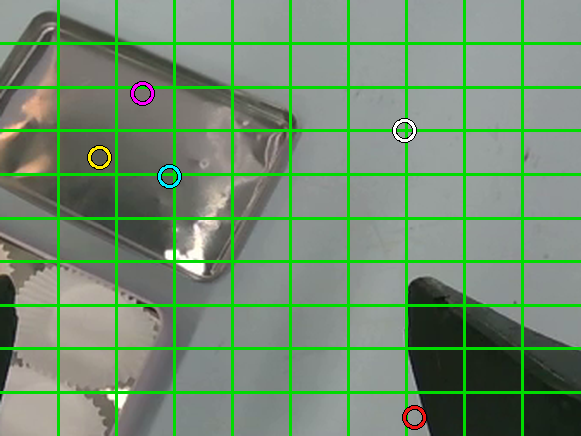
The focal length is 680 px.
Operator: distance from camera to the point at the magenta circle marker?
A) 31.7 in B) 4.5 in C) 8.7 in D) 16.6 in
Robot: D
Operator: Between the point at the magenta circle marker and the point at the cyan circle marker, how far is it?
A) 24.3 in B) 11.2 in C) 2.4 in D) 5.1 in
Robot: C
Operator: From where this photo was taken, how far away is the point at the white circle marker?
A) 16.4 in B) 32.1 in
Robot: A
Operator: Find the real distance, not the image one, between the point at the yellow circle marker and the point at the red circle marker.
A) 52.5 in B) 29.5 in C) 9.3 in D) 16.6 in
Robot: C
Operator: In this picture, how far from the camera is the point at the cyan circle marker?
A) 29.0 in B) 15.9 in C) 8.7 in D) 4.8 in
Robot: B
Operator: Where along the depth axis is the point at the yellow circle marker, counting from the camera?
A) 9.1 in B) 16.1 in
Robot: B
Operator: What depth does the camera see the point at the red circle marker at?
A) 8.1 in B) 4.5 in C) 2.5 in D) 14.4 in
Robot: D
